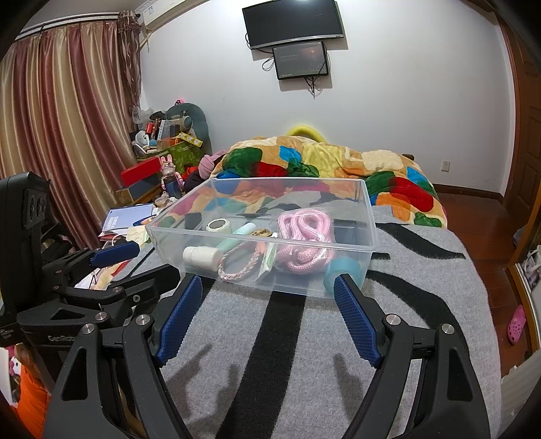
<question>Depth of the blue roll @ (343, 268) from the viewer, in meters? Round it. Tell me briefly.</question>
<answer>Maybe 0.17 meters.</answer>
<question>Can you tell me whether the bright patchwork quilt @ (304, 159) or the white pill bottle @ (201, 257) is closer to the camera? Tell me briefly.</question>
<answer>The white pill bottle sits closer.</answer>
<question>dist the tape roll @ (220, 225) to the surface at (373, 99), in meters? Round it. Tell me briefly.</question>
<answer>I get 1.61 meters.</answer>
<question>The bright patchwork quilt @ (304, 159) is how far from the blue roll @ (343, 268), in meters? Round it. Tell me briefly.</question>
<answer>Estimated: 0.73 meters.</answer>
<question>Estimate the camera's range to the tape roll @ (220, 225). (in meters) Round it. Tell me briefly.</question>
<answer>It's 0.31 meters away.</answer>
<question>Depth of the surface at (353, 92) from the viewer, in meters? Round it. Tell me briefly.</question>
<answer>It's 1.26 meters away.</answer>
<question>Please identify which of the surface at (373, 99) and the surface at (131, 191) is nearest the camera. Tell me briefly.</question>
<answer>The surface at (131, 191) is closer.</answer>
